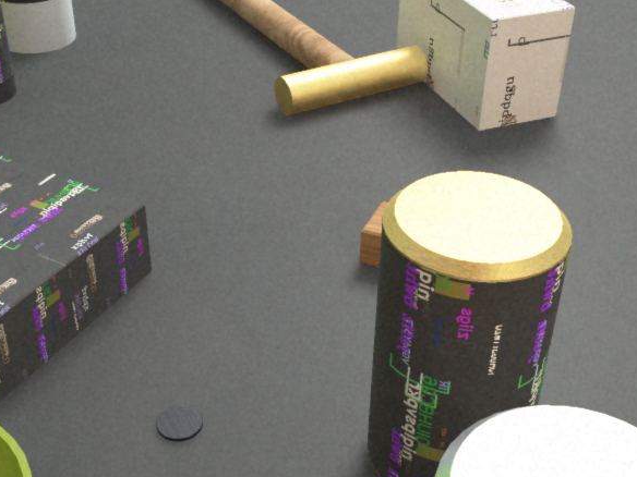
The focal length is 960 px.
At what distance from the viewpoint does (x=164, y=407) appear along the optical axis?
0.426m

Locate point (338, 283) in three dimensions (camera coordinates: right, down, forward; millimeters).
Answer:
(11, 24, 503)

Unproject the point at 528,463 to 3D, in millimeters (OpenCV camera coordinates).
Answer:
(56, 61, 259)

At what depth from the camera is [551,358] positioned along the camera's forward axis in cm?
45.8

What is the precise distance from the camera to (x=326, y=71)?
0.655 meters

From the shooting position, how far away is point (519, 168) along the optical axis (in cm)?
60.4

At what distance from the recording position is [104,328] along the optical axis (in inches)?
18.49

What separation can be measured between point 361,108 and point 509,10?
12.1cm

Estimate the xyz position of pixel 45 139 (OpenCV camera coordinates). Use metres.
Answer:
(-0.179, -0.065, 0.624)

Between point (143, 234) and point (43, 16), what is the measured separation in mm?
309

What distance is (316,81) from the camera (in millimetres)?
649

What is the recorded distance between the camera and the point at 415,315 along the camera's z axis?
33.2 centimetres

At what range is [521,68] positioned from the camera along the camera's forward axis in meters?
0.627

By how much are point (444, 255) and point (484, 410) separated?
67mm

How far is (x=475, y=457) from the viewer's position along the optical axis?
0.853 feet
